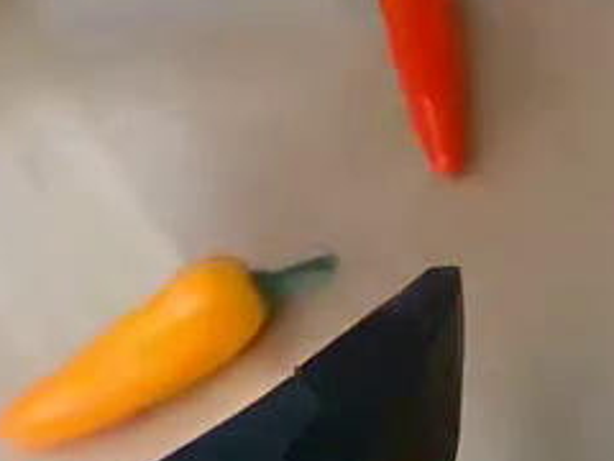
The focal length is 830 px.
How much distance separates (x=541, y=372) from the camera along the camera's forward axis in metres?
0.130

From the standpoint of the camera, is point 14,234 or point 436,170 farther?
point 14,234

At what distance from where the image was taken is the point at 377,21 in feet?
0.579

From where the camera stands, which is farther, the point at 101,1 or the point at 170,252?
the point at 101,1

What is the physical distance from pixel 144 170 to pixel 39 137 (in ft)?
0.106

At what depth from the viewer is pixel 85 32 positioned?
213 millimetres

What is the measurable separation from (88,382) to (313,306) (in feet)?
0.128

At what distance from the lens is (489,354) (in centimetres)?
13.5

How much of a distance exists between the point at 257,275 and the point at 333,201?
20mm

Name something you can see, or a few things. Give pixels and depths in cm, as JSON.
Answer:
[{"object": "red pepper", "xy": [423, 47], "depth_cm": 15.6}]

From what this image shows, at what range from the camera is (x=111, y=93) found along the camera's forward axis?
200mm

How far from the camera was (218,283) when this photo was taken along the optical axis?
14.9 centimetres

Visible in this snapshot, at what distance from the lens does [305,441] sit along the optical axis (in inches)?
2.55

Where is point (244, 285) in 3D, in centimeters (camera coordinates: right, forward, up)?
(-1.0, 14.9, -0.9)

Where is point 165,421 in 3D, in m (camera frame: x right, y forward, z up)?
(-0.023, 0.157, -0.033)

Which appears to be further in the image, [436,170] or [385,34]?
[385,34]

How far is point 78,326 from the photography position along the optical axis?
174mm

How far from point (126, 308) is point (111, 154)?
0.037m
